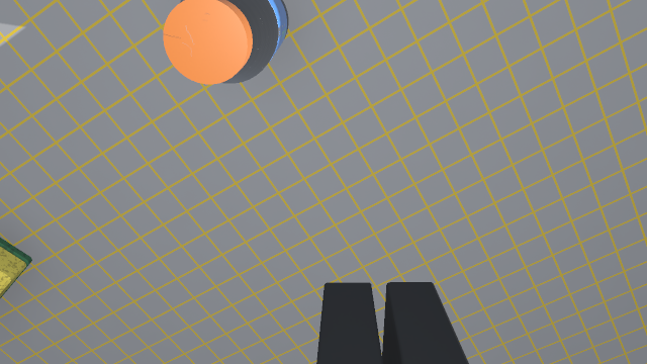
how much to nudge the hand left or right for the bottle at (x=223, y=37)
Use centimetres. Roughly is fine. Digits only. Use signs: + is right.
-5
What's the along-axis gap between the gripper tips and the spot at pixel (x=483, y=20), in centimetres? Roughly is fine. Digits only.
21
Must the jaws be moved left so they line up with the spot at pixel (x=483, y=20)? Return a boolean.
false
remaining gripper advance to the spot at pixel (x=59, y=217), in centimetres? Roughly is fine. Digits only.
21
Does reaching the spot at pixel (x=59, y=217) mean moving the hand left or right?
left
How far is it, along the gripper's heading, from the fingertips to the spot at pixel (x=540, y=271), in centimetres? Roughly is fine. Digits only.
21
